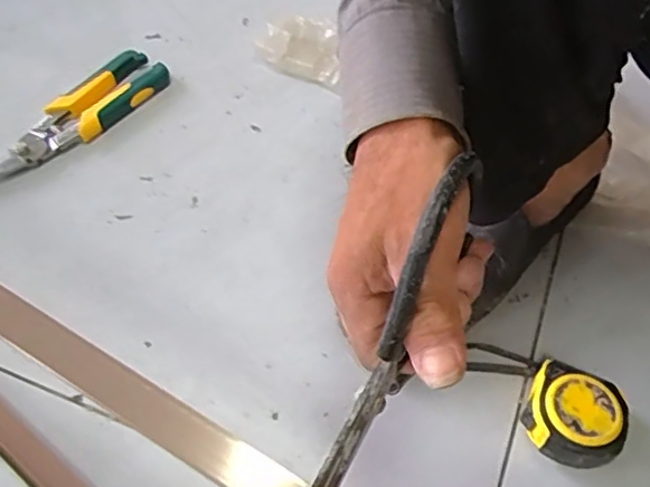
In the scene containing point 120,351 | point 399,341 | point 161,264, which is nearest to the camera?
point 399,341

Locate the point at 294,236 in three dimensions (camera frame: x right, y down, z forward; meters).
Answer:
(-0.026, -0.006, 0.549)

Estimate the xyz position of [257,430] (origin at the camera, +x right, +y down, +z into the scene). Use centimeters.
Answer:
(-4.7, 13.2, 44.8)

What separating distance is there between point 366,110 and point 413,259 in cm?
8.6

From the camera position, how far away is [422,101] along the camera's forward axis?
28.6 cm

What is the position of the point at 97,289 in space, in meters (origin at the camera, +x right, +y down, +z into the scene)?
(-0.181, 0.037, 0.509)

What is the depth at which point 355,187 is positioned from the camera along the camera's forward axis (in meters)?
0.299

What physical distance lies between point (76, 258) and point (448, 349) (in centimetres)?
37.5

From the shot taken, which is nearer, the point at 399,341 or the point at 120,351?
the point at 399,341

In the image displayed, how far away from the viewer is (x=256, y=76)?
0.656m

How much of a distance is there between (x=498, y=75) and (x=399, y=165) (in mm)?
74

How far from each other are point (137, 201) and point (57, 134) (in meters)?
0.106

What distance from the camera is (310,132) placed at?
61.4 cm

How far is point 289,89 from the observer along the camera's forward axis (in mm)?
643

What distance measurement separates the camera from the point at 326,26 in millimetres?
660

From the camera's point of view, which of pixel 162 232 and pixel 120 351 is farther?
pixel 162 232

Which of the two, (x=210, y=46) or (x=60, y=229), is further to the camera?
(x=210, y=46)

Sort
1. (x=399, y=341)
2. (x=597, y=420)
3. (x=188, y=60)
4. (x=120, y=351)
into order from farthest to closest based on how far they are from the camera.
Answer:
(x=188, y=60) > (x=120, y=351) > (x=597, y=420) > (x=399, y=341)

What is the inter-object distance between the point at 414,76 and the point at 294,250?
0.274m

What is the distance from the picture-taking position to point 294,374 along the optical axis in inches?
18.61

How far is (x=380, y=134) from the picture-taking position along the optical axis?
293 millimetres

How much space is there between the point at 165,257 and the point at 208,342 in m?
0.089

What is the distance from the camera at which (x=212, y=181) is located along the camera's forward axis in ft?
1.896
